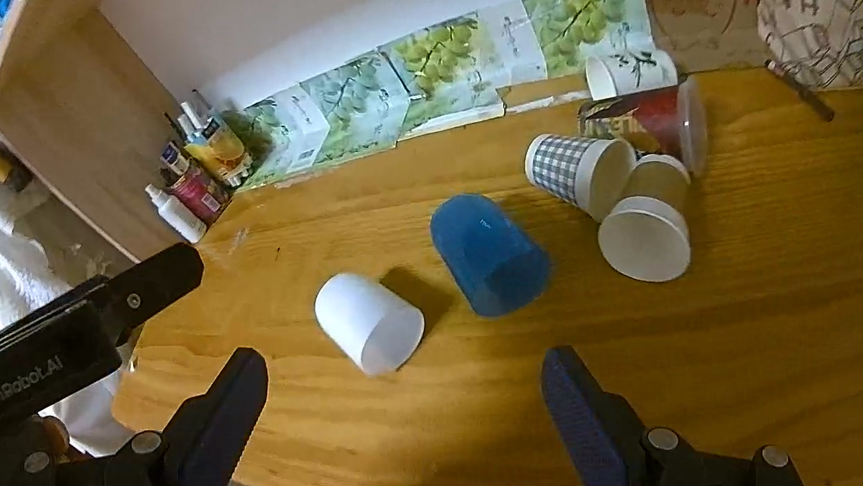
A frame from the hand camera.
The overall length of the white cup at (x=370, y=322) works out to 101 mm.
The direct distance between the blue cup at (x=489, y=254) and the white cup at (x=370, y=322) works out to 106 mm.
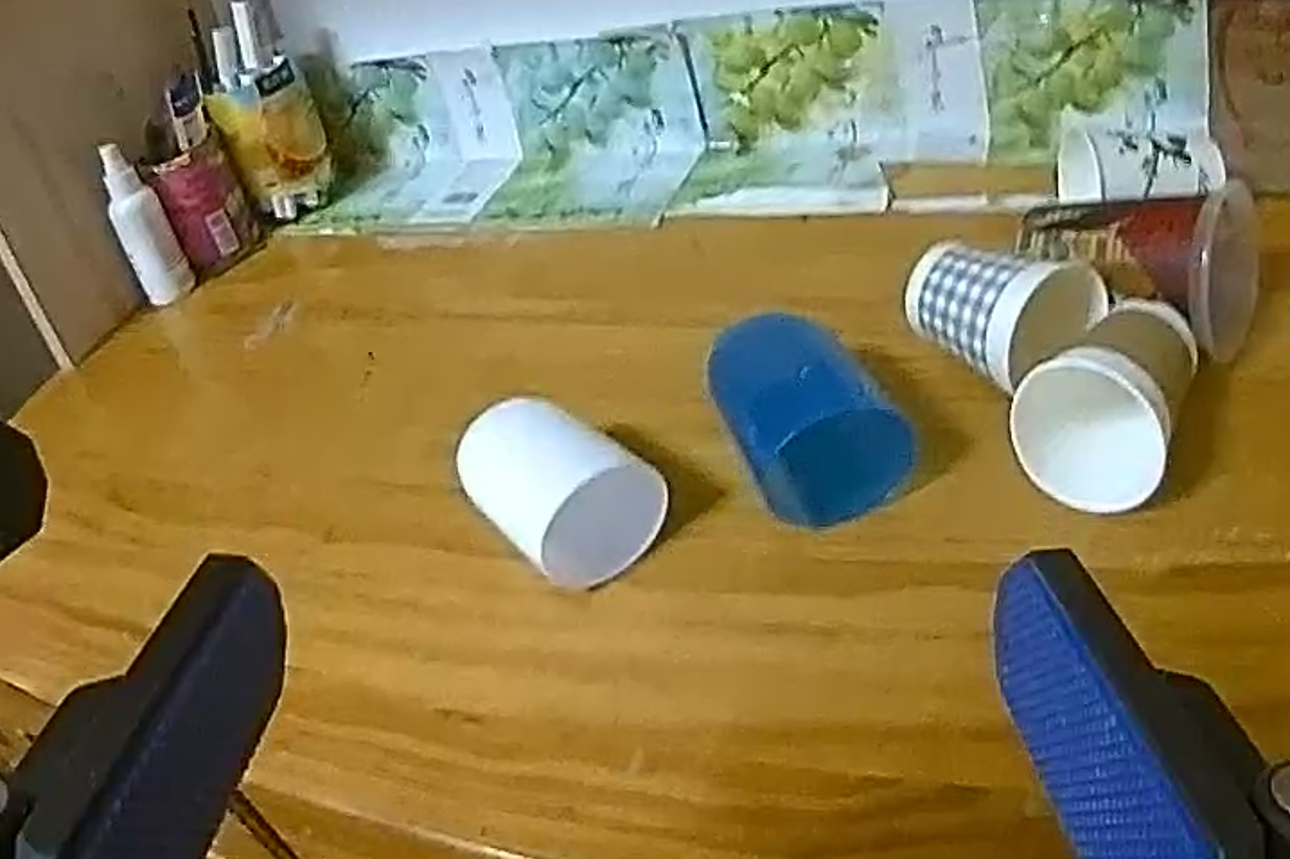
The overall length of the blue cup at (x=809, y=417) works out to 107 mm.
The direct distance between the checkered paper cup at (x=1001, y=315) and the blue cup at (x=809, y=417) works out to 105 mm.
